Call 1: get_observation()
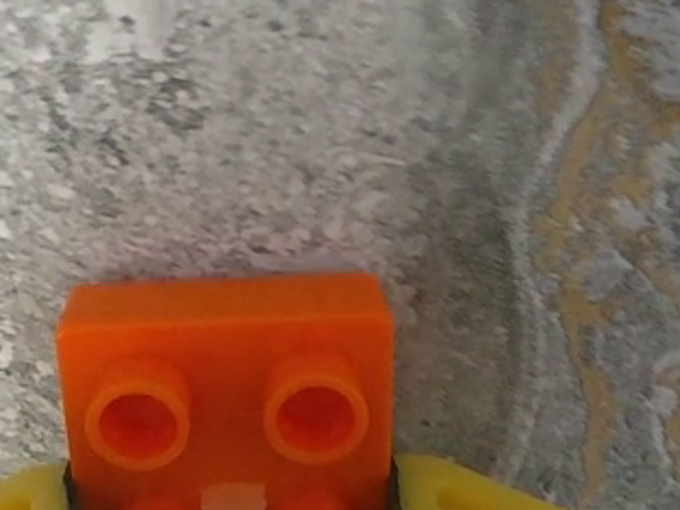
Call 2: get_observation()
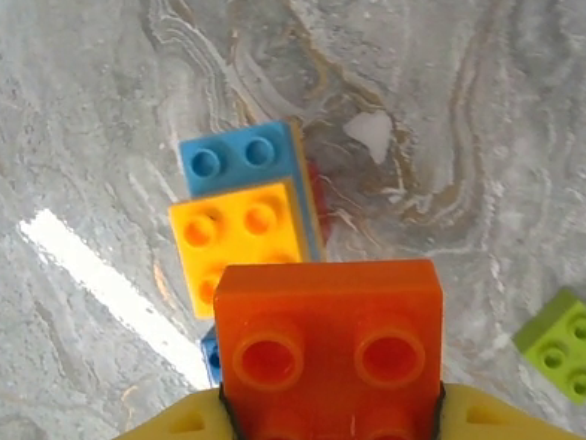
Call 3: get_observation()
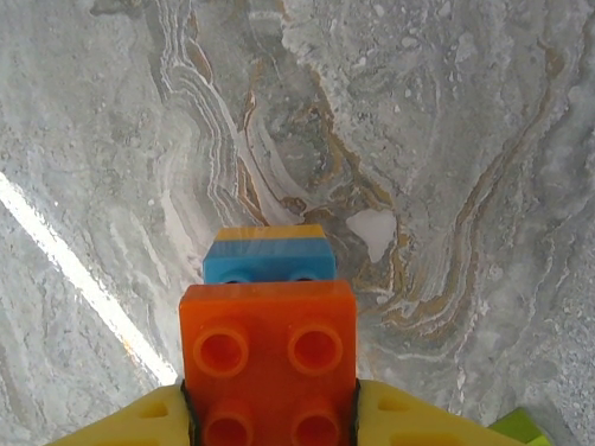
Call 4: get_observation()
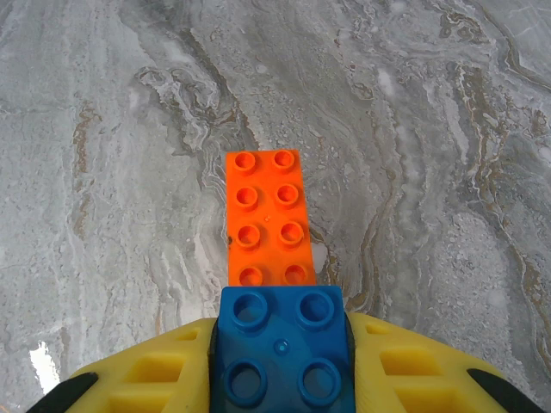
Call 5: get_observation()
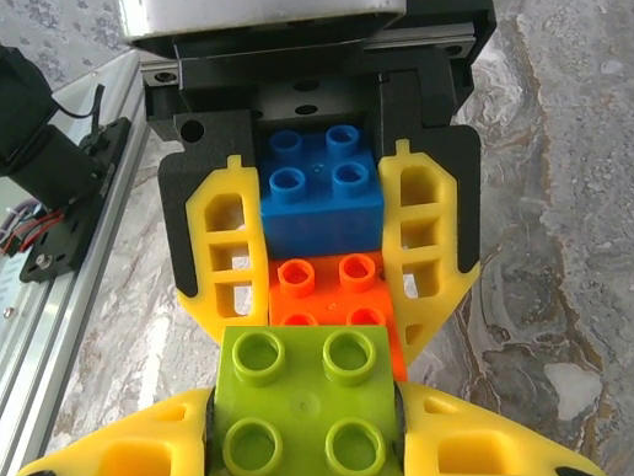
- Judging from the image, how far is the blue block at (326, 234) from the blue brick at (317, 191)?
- approximately 1.2 cm
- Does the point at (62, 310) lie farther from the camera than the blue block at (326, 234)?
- yes
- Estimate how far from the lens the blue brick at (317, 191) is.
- approximately 12.5 cm
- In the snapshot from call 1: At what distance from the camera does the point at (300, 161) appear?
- approximately 8.5 cm
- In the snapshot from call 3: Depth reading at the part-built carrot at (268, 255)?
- approximately 10.8 cm
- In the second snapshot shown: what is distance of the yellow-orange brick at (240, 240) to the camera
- approximately 15.5 cm
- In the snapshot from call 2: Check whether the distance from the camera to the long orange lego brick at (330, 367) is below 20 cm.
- yes
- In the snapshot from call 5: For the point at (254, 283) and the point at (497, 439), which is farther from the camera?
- the point at (254, 283)
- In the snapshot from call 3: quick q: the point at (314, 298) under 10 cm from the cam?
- yes
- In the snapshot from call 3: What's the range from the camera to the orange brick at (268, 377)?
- approximately 8.3 cm
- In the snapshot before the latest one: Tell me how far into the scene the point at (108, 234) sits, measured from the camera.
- approximately 23.5 cm
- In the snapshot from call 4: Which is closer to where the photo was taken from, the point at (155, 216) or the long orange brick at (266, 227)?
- the long orange brick at (266, 227)
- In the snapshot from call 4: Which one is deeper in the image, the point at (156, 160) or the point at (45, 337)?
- the point at (156, 160)
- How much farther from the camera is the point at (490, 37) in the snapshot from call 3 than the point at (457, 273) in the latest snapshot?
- 4.6 cm
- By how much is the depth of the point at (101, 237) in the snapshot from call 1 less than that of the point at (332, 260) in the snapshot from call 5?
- 4.6 cm
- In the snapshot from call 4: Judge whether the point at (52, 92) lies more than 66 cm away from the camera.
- no
